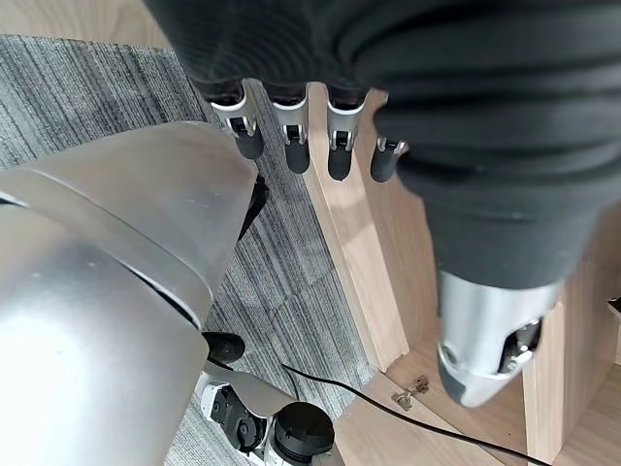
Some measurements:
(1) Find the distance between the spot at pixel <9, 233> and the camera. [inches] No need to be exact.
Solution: approx. 5 in
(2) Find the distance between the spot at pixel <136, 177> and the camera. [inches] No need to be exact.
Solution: approx. 7 in
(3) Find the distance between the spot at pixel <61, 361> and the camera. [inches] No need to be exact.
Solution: approx. 4 in
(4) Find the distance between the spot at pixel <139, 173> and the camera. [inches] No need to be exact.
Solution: approx. 7 in
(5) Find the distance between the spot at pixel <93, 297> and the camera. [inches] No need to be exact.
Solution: approx. 5 in
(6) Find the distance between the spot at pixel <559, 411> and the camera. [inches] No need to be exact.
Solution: approx. 20 in
